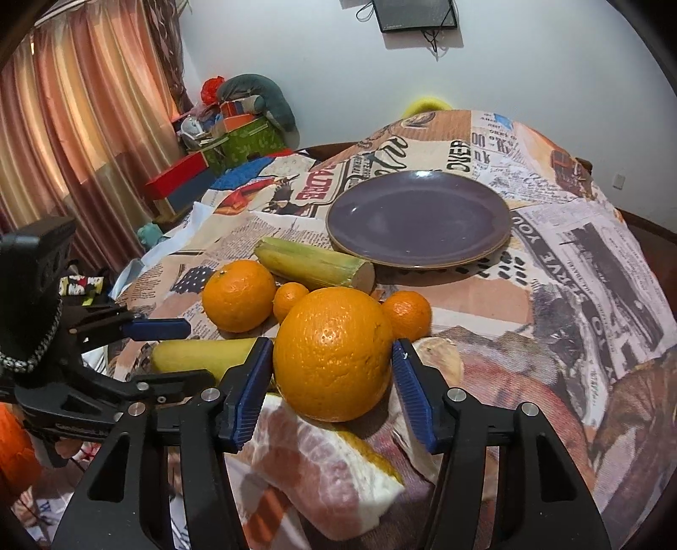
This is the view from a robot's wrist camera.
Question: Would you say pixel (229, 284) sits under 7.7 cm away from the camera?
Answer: nope

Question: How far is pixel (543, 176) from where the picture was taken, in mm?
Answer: about 303 mm

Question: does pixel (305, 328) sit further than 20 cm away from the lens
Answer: nope

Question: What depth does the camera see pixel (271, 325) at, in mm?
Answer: about 201 mm

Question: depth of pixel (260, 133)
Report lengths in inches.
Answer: about 56.5 in

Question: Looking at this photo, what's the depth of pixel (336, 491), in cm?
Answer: about 9.1 cm

